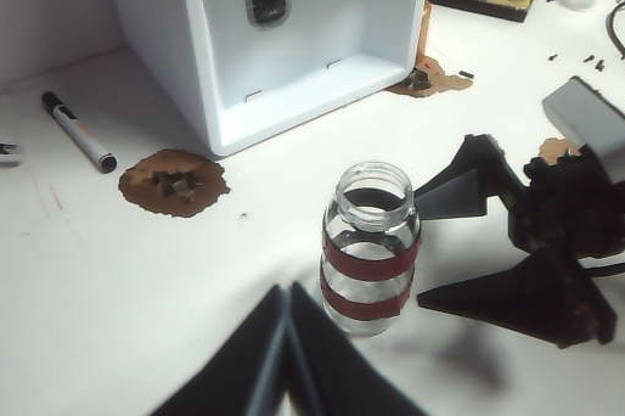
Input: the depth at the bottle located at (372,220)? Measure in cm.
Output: 32.3 cm
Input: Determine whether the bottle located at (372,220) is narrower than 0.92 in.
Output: nope
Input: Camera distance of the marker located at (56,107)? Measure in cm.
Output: 60.5 cm
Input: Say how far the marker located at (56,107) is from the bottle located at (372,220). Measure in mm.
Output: 423 mm
